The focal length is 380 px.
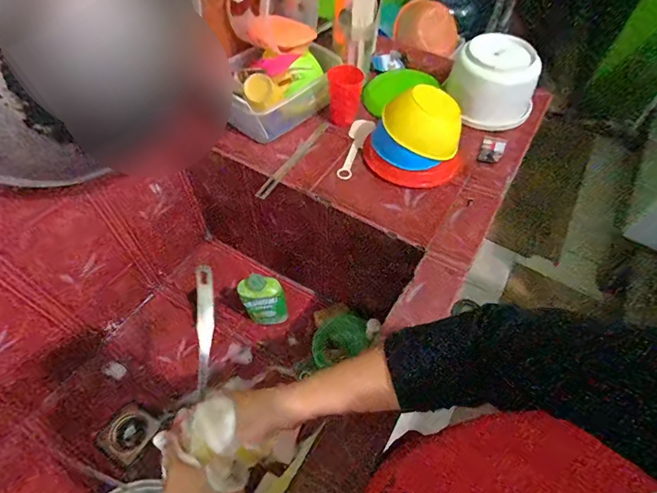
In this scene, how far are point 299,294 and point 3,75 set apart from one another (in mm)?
726

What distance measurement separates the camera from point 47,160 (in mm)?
540

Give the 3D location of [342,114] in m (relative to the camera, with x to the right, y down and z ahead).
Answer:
(0.034, -0.298, 0.880)

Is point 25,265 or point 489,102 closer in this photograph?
point 25,265

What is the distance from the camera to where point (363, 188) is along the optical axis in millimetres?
771

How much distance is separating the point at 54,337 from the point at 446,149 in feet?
2.942

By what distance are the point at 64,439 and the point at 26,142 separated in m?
0.686

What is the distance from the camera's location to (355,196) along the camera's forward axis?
75.8 cm

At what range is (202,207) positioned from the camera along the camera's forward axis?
3.351ft

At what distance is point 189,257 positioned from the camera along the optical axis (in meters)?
1.064

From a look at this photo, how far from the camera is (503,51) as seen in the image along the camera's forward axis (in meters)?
0.887

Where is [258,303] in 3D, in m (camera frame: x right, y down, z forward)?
(-0.167, 0.139, 0.935)

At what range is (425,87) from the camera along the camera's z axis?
68.9 cm

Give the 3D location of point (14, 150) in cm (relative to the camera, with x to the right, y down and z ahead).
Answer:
(-40.0, -12.2, 50.8)

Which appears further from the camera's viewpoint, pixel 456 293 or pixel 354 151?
pixel 354 151

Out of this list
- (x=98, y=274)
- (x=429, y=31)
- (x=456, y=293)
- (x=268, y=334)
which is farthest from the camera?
(x=429, y=31)

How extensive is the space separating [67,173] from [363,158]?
0.518 meters

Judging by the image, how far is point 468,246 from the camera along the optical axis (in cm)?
69.1

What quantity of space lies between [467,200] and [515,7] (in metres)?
1.546

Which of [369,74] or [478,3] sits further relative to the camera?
[478,3]

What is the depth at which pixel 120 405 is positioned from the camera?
92.1cm

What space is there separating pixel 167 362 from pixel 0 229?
49.8 centimetres

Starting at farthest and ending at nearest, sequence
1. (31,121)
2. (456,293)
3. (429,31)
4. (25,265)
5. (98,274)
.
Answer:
(429,31), (98,274), (25,265), (456,293), (31,121)
